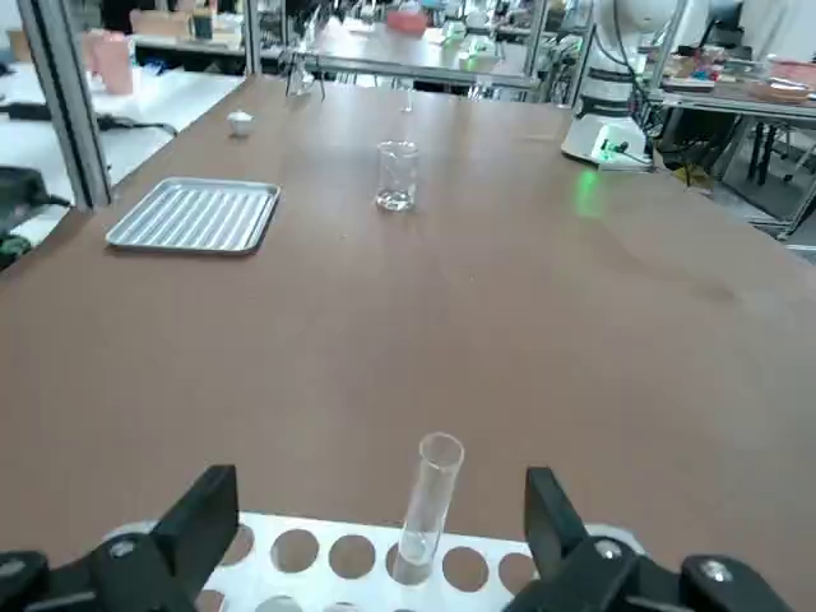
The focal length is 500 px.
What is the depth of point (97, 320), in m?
0.525
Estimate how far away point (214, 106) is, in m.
1.334
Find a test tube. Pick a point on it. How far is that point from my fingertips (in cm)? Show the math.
Where the fingertips would meet: at (384, 473), depth ≈ 15.6 cm
Test tube: at (429, 505), depth ≈ 20.9 cm
Ahead = object depth - fingertip depth = 20.9 - 15.6 = 5.3 cm
Right of the fingertips ≈ 1.6 cm
Down from the fingertips ≈ 3.1 cm
Straight-line distance = √(ahead² + right² + down²) = √(5.3² + 1.6² + 3.1²) = 6.3 cm
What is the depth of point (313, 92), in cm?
159.8
